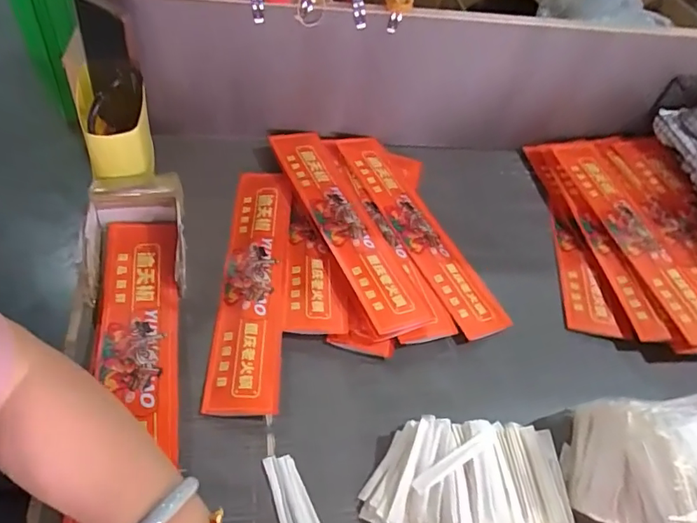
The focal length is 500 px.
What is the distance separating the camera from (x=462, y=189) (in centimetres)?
77.6

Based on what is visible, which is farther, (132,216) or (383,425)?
(132,216)

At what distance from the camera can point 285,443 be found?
1.565ft

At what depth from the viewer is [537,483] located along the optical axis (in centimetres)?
48.1

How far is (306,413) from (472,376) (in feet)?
0.650

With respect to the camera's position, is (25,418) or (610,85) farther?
(610,85)

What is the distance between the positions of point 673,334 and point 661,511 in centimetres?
25.8

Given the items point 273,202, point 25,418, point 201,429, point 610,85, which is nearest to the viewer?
point 25,418

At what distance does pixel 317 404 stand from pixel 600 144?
1.979ft

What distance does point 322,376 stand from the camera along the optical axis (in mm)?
526

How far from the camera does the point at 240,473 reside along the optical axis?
0.452 meters

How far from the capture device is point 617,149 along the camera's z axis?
2.616 ft

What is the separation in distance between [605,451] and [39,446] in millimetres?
451

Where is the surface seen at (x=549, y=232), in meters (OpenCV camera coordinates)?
(0.276, -0.040, 0.722)

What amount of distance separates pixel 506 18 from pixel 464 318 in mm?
377

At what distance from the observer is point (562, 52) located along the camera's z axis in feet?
2.231

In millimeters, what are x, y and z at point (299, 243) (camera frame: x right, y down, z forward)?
(-63, -23, 624)

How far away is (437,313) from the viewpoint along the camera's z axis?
575 millimetres

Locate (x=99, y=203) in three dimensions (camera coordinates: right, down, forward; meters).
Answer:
(-0.282, -0.065, 0.546)

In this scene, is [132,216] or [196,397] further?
[132,216]

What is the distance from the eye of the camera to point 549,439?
1.723 ft

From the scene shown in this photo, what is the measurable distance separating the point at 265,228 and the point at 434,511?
1.190ft

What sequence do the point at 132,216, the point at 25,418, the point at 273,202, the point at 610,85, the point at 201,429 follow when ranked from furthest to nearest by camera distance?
the point at 610,85
the point at 273,202
the point at 132,216
the point at 201,429
the point at 25,418
